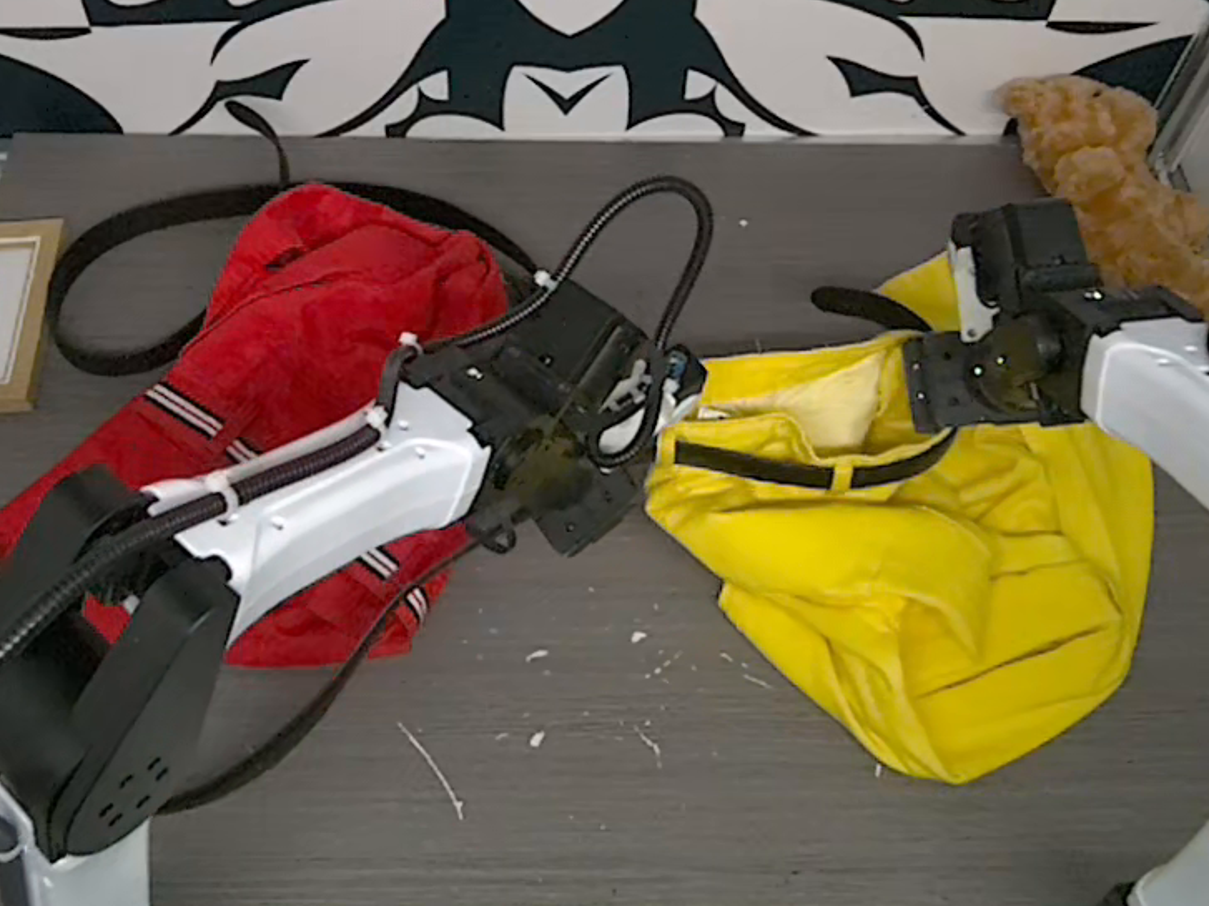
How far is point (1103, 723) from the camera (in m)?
0.880
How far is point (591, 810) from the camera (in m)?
0.848
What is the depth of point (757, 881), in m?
0.815
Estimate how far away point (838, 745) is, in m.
0.867
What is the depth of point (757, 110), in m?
1.245
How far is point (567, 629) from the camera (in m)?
0.922
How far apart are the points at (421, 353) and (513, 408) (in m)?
0.069
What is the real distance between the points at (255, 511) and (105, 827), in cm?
13.0
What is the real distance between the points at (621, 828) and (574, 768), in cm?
4.9
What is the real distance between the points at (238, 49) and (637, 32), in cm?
37.4
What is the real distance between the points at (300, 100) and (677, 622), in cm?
61.6
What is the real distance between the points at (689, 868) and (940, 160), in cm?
74.0
